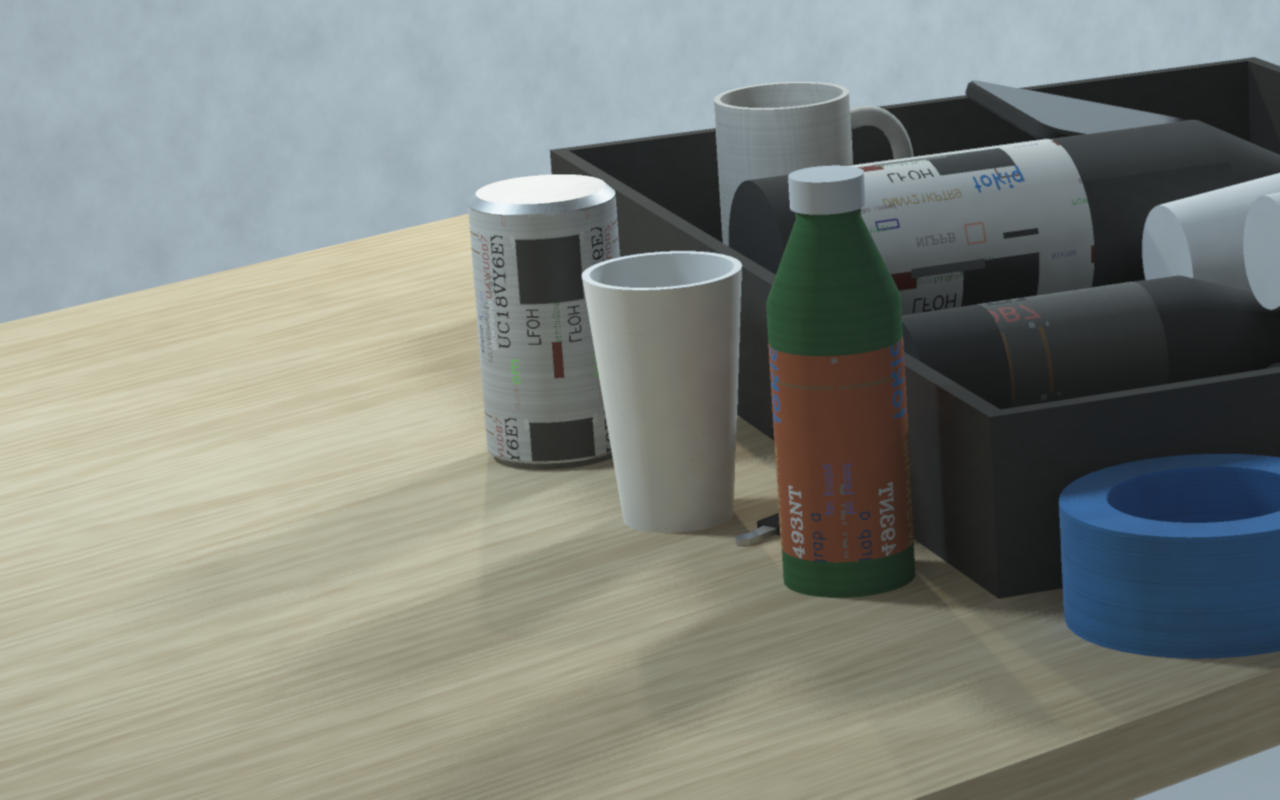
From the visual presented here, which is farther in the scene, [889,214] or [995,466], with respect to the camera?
[889,214]

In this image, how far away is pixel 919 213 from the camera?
2.12m

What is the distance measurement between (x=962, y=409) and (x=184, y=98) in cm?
264.4

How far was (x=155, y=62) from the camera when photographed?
432.0 cm

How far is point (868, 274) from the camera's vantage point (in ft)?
5.78

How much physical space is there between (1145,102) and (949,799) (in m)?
0.90

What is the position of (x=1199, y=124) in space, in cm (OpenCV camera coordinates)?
(27.4, -13.5, 218.3)

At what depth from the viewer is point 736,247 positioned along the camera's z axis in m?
2.16

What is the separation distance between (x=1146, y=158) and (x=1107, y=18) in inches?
111.00

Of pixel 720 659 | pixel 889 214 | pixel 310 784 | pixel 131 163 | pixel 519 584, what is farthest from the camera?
pixel 131 163

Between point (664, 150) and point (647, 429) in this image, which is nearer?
point (647, 429)

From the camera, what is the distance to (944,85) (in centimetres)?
484.1

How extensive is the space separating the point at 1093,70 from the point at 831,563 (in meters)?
3.22

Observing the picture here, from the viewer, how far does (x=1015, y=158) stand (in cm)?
214.7

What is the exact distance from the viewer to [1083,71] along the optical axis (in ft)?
16.21

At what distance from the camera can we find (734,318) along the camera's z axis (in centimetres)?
187.7

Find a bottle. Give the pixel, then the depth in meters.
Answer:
[839, 398], 1.765 meters

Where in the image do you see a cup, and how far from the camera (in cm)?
[669,383], 186.6 cm

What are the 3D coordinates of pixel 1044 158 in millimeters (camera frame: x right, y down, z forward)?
(195, -116, 2148)
